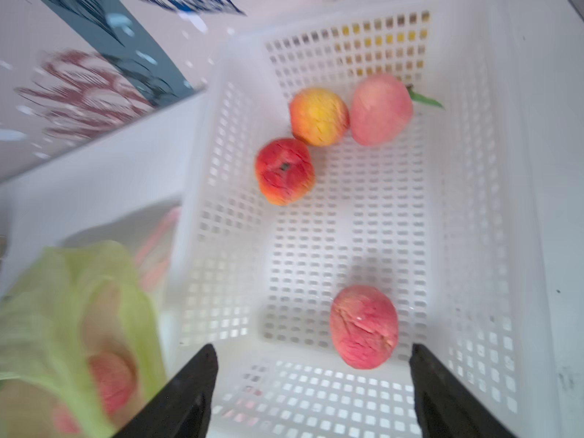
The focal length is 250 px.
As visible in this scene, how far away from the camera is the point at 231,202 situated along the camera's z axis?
267mm

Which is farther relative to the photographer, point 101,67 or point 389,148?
point 101,67

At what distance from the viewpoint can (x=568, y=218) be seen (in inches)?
8.25

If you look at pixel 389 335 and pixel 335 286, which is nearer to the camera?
pixel 389 335

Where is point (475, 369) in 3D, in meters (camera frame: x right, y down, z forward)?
(0.135, 0.104, 0.171)

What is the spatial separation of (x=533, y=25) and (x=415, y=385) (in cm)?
39.2

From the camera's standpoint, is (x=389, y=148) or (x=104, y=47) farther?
(x=104, y=47)

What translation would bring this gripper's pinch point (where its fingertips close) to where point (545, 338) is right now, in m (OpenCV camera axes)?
(0.132, 0.012, 0.030)

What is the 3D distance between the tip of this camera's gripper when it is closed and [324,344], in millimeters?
182

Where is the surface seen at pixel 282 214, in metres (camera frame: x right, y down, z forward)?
(-0.010, -0.006, 0.311)

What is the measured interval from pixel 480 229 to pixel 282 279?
200 millimetres

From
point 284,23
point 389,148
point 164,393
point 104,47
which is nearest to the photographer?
point 164,393

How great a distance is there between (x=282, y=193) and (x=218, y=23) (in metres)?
0.300

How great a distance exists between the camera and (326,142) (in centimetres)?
27.2

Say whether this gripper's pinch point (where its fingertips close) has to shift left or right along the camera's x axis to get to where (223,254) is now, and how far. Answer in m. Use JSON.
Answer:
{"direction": "left", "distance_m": 0.076}

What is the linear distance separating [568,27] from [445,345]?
34.8cm

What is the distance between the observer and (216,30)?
389 mm

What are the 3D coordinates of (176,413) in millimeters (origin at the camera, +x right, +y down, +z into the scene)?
(-33, 53, 75)

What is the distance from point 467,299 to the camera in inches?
7.37

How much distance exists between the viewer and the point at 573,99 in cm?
22.8

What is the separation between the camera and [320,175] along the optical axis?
30.1cm

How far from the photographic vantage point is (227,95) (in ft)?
0.874

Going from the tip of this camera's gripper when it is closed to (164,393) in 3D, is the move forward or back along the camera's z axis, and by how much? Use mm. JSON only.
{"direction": "back", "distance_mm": 21}

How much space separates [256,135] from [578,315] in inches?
13.92

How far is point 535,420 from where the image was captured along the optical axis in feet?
0.398

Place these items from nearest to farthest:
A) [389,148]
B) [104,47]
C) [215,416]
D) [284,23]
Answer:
[215,416], [284,23], [389,148], [104,47]

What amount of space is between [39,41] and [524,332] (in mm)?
625
